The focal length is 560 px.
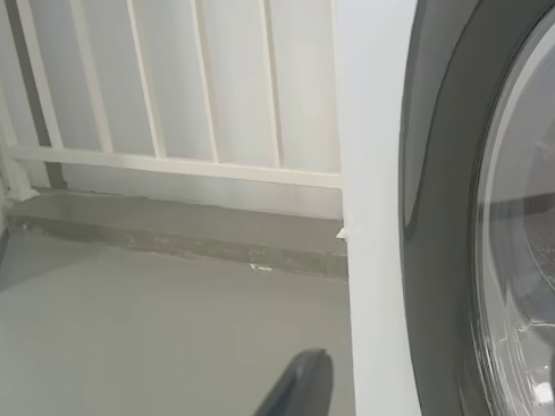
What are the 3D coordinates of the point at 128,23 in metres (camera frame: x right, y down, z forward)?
(-0.288, -0.374, 1.298)

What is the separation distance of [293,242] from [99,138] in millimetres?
498

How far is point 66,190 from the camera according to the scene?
5.249ft

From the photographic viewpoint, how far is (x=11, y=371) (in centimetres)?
117.8

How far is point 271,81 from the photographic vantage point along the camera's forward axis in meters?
1.195

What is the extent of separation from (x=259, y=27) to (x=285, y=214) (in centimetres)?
43.9

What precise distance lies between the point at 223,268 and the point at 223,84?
43.5 centimetres

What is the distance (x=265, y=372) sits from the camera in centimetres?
100.3

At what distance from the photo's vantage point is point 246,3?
3.846 feet

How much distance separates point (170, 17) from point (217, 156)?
29.0cm

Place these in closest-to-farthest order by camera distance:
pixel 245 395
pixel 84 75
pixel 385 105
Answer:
1. pixel 385 105
2. pixel 245 395
3. pixel 84 75

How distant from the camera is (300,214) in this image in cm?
139.1

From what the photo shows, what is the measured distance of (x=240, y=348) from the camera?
108.9 centimetres

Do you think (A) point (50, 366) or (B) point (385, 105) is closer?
(B) point (385, 105)

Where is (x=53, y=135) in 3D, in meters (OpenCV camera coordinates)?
(-0.495, -0.160, 1.480)

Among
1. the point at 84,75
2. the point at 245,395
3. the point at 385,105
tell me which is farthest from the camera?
the point at 84,75

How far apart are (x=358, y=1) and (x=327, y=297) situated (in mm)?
857

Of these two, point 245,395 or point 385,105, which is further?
point 245,395

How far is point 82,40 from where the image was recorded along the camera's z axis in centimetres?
134.4

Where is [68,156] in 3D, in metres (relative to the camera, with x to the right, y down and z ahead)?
(-0.456, -0.109, 1.449)

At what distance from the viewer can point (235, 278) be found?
1.362 meters

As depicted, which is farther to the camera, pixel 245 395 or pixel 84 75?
pixel 84 75

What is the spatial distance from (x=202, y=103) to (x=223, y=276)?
392mm
